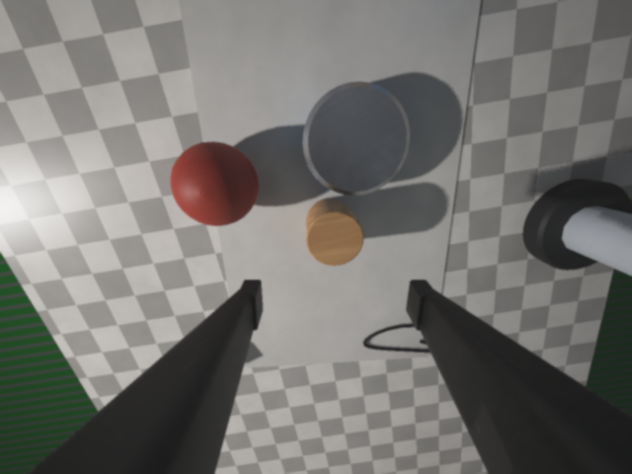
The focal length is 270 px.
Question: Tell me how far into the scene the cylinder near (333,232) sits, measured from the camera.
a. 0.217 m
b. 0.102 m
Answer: a

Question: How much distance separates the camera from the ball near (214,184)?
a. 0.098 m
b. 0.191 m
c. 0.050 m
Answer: b

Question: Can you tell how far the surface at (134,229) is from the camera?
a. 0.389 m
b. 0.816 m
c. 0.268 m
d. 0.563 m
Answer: c

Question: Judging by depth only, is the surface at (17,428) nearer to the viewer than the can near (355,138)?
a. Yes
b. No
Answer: b

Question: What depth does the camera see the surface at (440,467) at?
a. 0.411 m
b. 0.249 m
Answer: a

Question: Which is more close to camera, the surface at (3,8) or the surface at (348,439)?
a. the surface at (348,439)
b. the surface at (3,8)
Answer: b

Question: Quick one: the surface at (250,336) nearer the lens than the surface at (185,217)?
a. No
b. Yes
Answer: b

